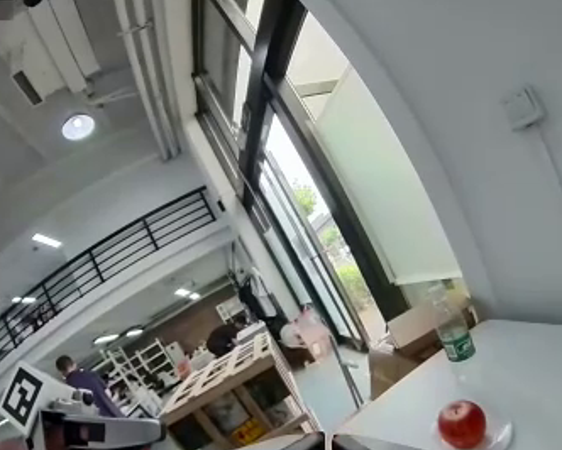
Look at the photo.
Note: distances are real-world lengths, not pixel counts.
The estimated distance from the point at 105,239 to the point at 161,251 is 120 centimeters.
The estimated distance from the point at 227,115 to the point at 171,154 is 237 centimeters.
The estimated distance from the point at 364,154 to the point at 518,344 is 121 centimeters.
